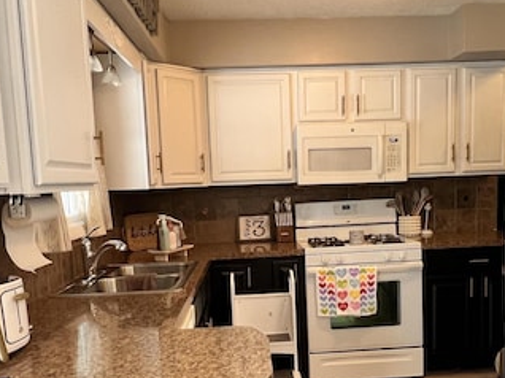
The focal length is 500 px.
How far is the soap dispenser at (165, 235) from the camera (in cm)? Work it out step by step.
Edge pixels: (162, 214), (165, 251)
Actual span ~ 24.0 cm
Span in pixels = sqrt((165 - 162)**2 + (251 - 214)**2) = 37 px
Distance = focal length * actual span / span in pixels = 500 * 24.0 / 37 = 324.3 cm
